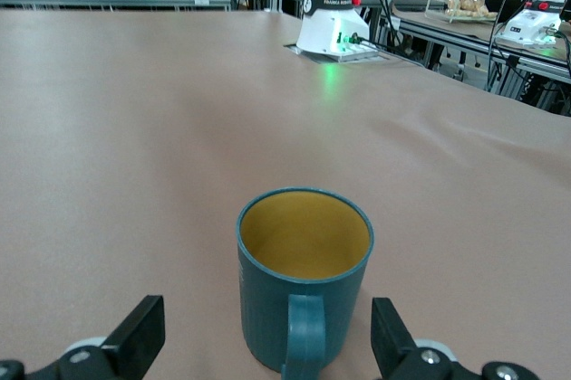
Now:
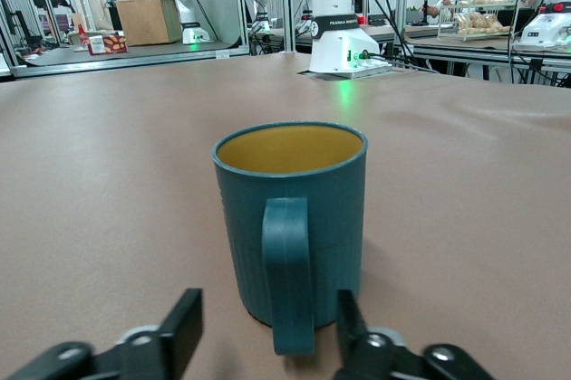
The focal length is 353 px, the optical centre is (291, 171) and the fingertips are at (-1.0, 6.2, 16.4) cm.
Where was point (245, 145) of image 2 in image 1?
[262, 214]
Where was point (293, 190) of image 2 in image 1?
[312, 289]
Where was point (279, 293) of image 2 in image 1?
[294, 373]
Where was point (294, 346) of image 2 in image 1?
out of view
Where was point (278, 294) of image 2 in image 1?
[293, 373]
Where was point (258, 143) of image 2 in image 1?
[274, 210]
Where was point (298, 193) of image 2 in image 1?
[316, 291]
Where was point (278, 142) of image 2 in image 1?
[291, 208]
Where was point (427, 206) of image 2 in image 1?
[404, 243]
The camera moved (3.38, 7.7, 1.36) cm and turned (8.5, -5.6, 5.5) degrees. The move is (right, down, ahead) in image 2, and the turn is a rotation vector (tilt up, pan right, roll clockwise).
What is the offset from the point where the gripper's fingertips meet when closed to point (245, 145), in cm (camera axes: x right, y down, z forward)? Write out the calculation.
Same point in image 1: (262, 214)
Lens distortion: small
With the camera's turn undone = (262, 214) rotated by (-8.5, 5.6, -5.5) degrees = (303, 269)
Shift in y = 269 − 145 = 124 px
Pixels from centre = 269 − 171 = 98 px
Depth = (focal length × move down − pixels from centre × move ahead) ÷ shift = (353 × 7.7 − 98 × 1.36) ÷ 124 = (2718.1 − 133.28) ÷ 124 = 2584.82 ÷ 124 = 20.8 cm
Right of the camera = (x − centre x) × depth ÷ focal length = (245 − 291) × 20.8 ÷ 353 = -2.7 cm
Down from the camera = (y − centre y) × depth ÷ focal length = (145 − 171) × 20.8 ÷ 353 = -1.5 cm
Offset = (right, down, depth) − fingertips = (-2.7, -1.5, 20.8) − (-1.0, 6.2, 16.4) = (-1.7, -7.7, 4.4) cm
Between the fingers? no
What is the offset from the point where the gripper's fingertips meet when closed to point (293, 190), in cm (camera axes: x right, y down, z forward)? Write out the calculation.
Same point in image 1: (312, 289)
Lens distortion: small
With the camera's turn undone = (312, 289) rotated by (-8.5, 5.6, -5.5) degrees = (364, 348)
Shift in y = 348 − 190 = 158 px
Pixels from centre = 348 − 171 = 177 px
Depth = (focal length × move down − pixels from centre × move ahead) ÷ shift = (353 × 7.7 − 177 × 1.36) ÷ 158 = (2718.1 − 240.72) ÷ 158 = 2477.38 ÷ 158 = 15.7 cm
Right of the camera = (x − centre x) × depth ÷ focal length = (293 − 291) × 15.7 ÷ 353 = 0.1 cm
Down from the camera = (y − centre y) × depth ÷ focal length = (190 − 171) × 15.7 ÷ 353 = 0.8 cm
Offset = (right, down, depth) − fingertips = (0.1, 0.8, 15.7) − (-1.0, 6.2, 16.4) = (1.1, -5.4, -0.7) cm
Between the fingers? no
